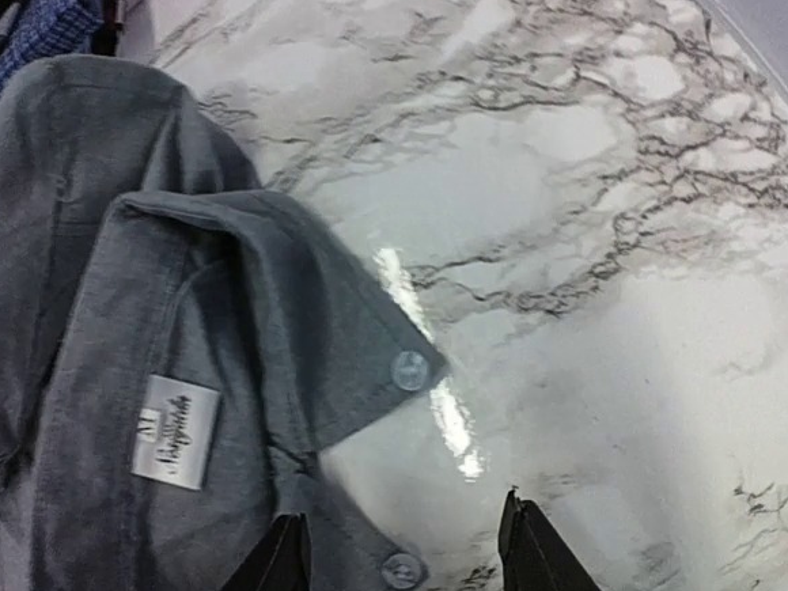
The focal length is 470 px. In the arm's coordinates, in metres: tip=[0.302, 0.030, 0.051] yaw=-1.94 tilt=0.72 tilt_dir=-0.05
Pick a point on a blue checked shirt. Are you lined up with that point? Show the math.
Blue checked shirt: at (63, 16)
Where the gripper would land, going straight down: (431, 497)
Offset right in the image ≈ -0.164 m
Offset up in the image ≈ 0.207 m
Image right, in the arm's axes = (cos(yaw), sin(yaw)) = (cos(-1.94), sin(-1.94)) = (-0.361, -0.933)
Image up, in the arm's axes = (-sin(yaw), cos(yaw)) = (0.933, -0.361)
Move = offset right × image right + offset up × image up = -0.164 × (-0.361, -0.933) + 0.207 × (0.933, -0.361) = (0.252, 0.078) m
New position = tip + move = (0.302, 0.030) + (0.252, 0.078) = (0.554, 0.108) m
Distance to move = √(0.252² + 0.078²) = 0.264 m
Lined up (within 0.02 m)? 0.264 ≥ 0.02, so no
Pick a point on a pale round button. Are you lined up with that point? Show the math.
Pale round button: at (401, 571)
Where the gripper would land, going straight down: (431, 497)
Offset right in the image ≈ -0.009 m
Offset up in the image ≈ -0.025 m
Image right, in the arm's axes = (cos(yaw), sin(yaw)) = (cos(-1.94), sin(-1.94)) = (-0.361, -0.933)
Image up, in the arm's axes = (-sin(yaw), cos(yaw)) = (0.933, -0.361)
Move = offset right × image right + offset up × image up = -0.009 × (-0.361, -0.933) + (-0.025) × (0.933, -0.361) = (-0.020, 0.017) m
New position = tip + move = (0.302, 0.030) + (-0.020, 0.017) = (0.282, 0.047) m
Distance to move = √((-0.020)² + 0.017²) = 0.026 m
Lined up (within 0.02 m)? 0.026 ≥ 0.02, so no
